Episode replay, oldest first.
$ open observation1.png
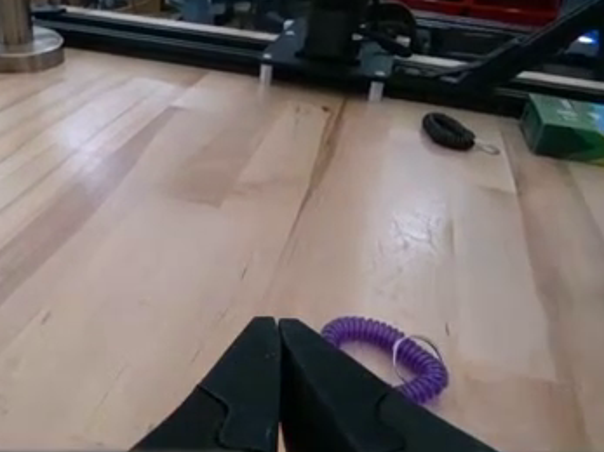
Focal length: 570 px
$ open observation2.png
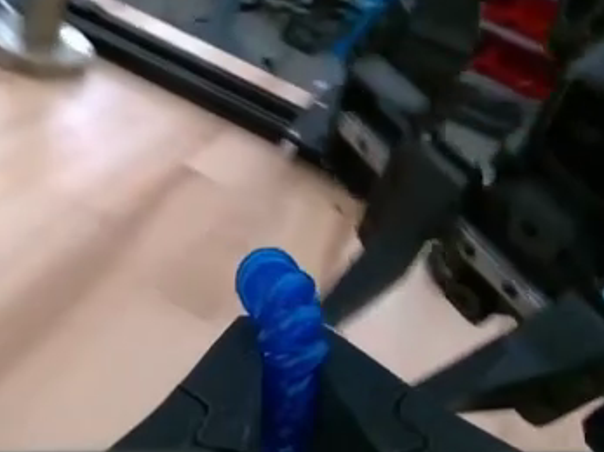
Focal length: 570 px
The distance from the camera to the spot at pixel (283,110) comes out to 59.4 cm.
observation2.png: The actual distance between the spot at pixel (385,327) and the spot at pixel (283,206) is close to 13.6 cm.
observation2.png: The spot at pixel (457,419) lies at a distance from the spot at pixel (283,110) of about 54.7 cm.
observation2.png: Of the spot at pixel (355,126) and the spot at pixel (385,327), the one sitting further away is the spot at pixel (385,327).
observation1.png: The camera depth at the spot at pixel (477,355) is 26.0 cm.
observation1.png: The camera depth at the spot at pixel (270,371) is 8.0 cm.
